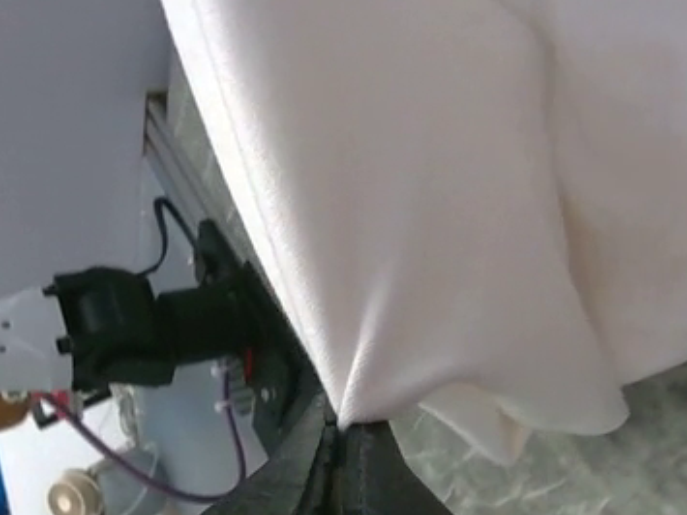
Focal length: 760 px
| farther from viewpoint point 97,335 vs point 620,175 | Point 97,335 |
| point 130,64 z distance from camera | 77.9 centimeters |
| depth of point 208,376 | 76.0 centimeters |
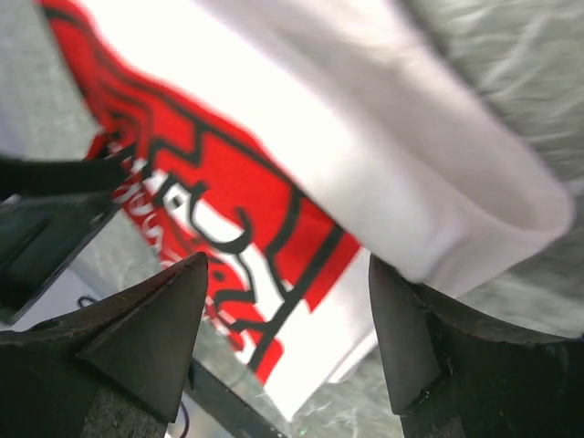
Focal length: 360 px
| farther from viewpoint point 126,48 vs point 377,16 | Point 126,48 |
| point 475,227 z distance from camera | 11.8 centimeters |
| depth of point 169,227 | 21.9 centimeters |
